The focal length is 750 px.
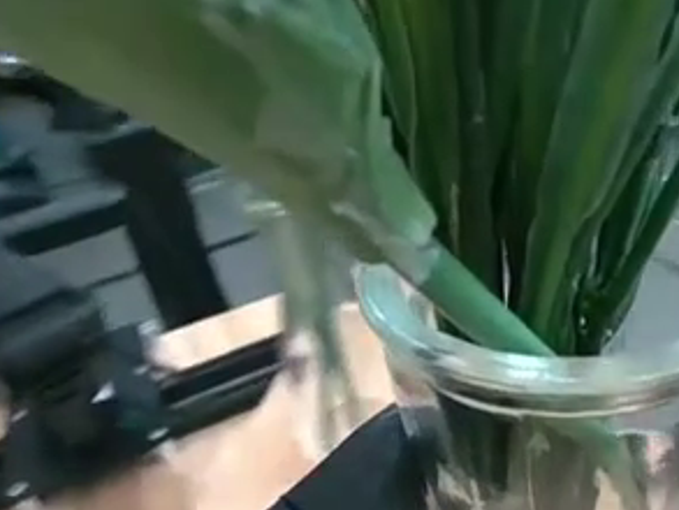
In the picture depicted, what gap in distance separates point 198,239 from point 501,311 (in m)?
1.14

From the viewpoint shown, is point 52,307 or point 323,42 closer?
point 323,42

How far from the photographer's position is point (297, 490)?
0.08 meters

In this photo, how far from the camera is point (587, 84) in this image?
0.216ft

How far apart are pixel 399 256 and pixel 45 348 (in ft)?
1.95

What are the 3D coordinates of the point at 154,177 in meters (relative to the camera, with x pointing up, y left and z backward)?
(0.106, 0.249, -1.132)

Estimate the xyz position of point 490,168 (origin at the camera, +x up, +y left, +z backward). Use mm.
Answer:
(9, -15, -74)

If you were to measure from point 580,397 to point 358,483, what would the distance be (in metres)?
0.03

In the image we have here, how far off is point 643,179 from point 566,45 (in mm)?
16

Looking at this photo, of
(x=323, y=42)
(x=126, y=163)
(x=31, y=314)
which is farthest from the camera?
(x=126, y=163)

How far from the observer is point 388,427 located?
9.5cm

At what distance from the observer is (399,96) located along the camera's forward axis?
0.239ft

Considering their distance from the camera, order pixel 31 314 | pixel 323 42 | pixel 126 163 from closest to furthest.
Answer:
pixel 323 42 < pixel 31 314 < pixel 126 163

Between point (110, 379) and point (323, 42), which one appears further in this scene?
point (110, 379)

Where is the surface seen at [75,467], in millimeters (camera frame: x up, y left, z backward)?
(-174, 210, -657)

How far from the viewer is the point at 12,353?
0.60 m

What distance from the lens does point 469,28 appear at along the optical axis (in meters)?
0.07

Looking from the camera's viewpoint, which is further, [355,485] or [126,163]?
[126,163]

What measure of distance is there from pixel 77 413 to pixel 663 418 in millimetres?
633

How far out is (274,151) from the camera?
0.207ft

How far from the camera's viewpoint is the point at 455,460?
8.0 centimetres

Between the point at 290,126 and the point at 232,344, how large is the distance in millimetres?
731

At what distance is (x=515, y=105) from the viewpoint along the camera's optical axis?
7.1 centimetres
